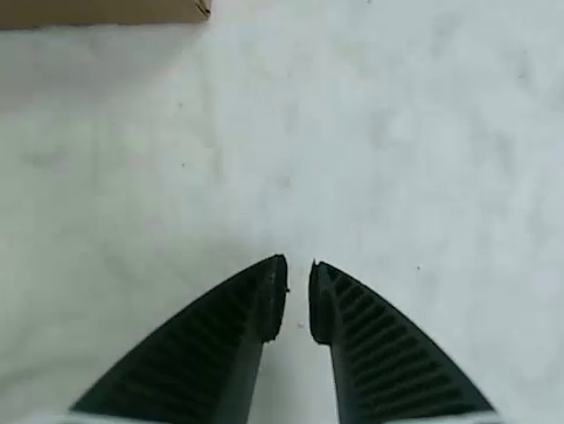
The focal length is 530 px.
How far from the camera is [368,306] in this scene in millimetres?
116

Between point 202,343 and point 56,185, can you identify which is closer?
point 202,343

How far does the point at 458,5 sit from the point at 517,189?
0.228 ft

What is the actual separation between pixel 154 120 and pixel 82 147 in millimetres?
26

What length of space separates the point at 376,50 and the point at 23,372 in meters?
0.15

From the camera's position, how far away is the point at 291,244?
171 mm

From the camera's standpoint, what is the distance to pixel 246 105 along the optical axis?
0.601 ft

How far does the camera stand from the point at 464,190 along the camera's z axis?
170 mm

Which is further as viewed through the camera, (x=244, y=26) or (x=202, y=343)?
(x=244, y=26)

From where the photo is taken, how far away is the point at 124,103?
188 mm

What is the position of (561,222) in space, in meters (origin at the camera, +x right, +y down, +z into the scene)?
(0.090, 0.003, 0.165)

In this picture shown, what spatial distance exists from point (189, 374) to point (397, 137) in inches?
4.39

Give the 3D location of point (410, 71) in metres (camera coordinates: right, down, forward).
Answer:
(0.045, -0.049, 0.180)

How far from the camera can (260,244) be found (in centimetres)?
17.2

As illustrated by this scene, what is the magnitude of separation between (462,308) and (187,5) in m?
0.13

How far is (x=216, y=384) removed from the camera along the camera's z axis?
0.308ft

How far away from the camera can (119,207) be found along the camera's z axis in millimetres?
180

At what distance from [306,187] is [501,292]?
0.07m

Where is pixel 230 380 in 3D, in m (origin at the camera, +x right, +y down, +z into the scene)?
(-0.009, 0.030, 0.095)

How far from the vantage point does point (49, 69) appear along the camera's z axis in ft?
0.64
